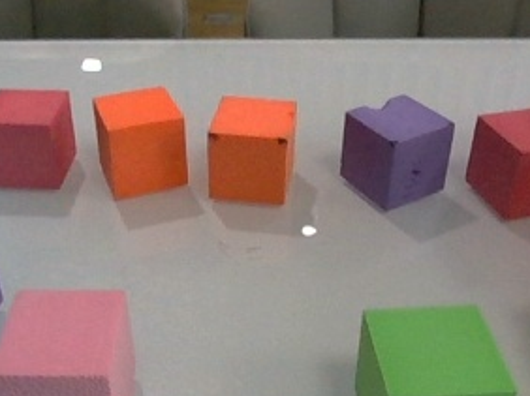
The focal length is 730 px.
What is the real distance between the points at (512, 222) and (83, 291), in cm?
31.8
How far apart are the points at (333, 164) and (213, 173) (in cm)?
10.5
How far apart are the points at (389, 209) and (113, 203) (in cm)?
21.7
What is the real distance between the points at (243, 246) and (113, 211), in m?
0.11
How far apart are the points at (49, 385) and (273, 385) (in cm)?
15.8
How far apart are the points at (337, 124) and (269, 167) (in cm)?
7.0
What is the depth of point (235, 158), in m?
0.54
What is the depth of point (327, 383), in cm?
43.4
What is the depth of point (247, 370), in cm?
46.7
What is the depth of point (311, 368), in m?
0.46
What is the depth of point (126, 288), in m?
0.50
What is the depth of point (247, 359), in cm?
46.9
